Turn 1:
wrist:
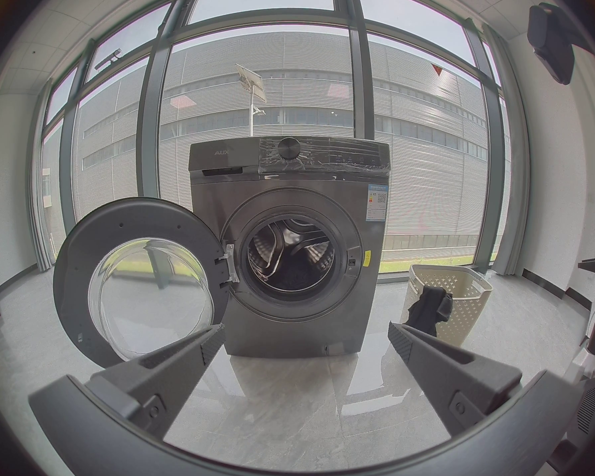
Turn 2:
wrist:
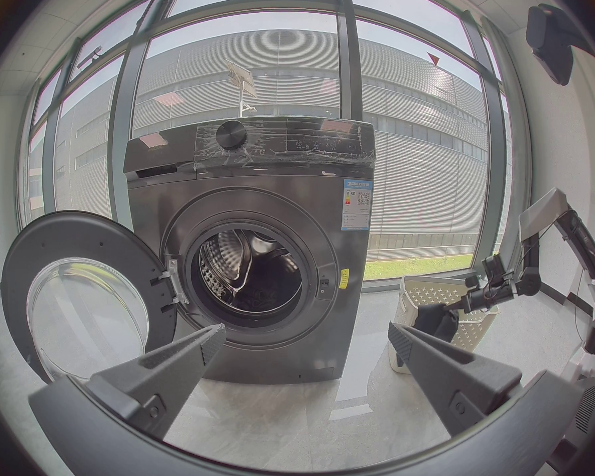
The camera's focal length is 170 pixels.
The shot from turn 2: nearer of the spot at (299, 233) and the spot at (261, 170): The spot at (261, 170)
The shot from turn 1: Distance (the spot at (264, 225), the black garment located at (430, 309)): 67.1 cm
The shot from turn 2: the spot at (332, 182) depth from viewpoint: 34.0 cm
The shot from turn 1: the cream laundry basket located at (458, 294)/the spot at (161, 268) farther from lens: The cream laundry basket located at (458, 294)
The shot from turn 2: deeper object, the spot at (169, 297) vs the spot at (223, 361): The spot at (223, 361)
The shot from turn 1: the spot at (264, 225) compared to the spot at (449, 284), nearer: The spot at (264, 225)
